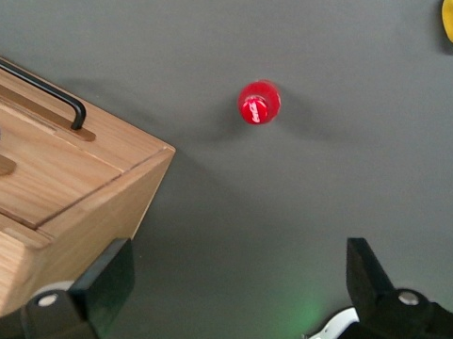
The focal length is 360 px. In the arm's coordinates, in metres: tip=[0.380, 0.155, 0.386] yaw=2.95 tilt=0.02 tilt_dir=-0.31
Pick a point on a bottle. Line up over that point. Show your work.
Bottle: at (259, 104)
Where the gripper would land: (259, 122)
Error right in the picture ≈ 0.005 m
Error up in the picture ≈ 0.043 m
Picture right, in the arm's axes = (cos(yaw), sin(yaw)) = (cos(2.95), sin(2.95)) = (-0.982, 0.190)
Picture up, in the arm's axes = (-sin(yaw), cos(yaw)) = (-0.190, -0.982)
Move = error right × picture right + error up × picture up = 0.005 × (-0.982, 0.190) + 0.043 × (-0.190, -0.982) = (-0.013, -0.041) m
New position = tip + move = (0.380, 0.155) + (-0.013, -0.041) = (0.367, 0.114) m
Distance to move = √((-0.013)² + (-0.041)²) = 0.043 m
Lined up before moving (within 0.02 m)? 0.043 ≥ 0.02, so no
